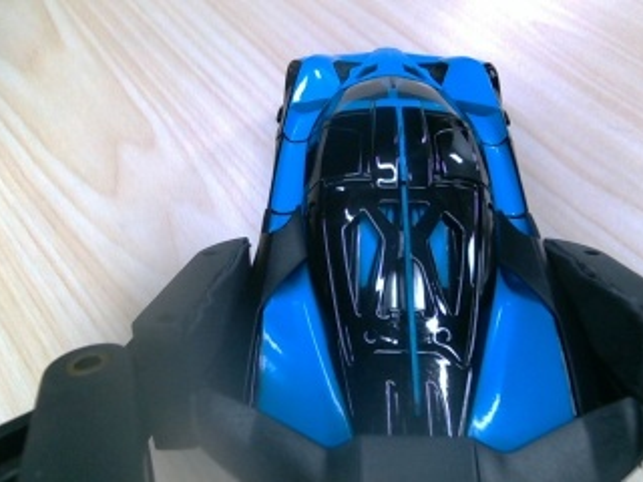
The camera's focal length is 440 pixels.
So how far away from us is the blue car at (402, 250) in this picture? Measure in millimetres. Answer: 79
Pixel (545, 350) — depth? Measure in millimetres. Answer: 73
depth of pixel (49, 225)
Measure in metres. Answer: 0.156
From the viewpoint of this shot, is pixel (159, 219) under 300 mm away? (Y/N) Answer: Y
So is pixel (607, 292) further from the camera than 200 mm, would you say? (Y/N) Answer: N
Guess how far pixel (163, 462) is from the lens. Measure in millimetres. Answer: 105
